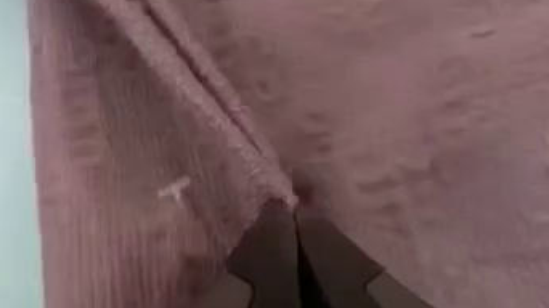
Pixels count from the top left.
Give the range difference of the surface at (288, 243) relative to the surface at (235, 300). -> 20 mm
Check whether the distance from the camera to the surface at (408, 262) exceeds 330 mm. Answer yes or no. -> No
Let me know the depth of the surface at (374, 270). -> 77 mm
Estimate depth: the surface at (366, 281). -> 73 mm
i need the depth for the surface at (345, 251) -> 84 mm
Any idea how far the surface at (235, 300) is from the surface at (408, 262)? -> 80 mm
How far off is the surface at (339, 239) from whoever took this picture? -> 89 mm
